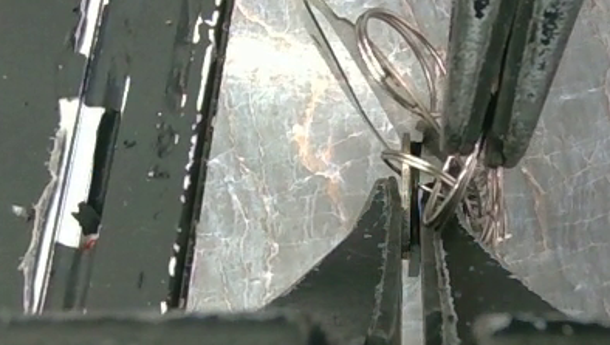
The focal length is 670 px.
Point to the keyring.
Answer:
(432, 166)

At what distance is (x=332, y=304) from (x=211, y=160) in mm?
273

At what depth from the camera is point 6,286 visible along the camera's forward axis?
0.352 metres

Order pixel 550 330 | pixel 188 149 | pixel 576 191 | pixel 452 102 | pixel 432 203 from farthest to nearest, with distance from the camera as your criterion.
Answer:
pixel 188 149
pixel 576 191
pixel 432 203
pixel 452 102
pixel 550 330

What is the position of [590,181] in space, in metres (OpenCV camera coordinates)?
(0.146, 0.005, 0.325)

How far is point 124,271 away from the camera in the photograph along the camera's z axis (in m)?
0.349

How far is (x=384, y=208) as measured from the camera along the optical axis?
0.405 feet

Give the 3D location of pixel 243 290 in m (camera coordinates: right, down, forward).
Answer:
(-0.027, 0.057, 0.342)

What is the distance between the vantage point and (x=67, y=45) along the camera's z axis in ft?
1.184

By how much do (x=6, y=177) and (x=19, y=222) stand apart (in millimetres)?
23

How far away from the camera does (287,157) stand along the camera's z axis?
1.134 feet

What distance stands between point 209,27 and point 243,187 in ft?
0.283

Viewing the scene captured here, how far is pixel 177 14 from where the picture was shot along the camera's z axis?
359 millimetres

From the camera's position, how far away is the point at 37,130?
1.177 feet

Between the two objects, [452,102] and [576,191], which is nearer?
[452,102]

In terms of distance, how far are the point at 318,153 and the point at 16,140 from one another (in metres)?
0.149

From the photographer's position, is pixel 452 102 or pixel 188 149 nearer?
pixel 452 102

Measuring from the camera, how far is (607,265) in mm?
320
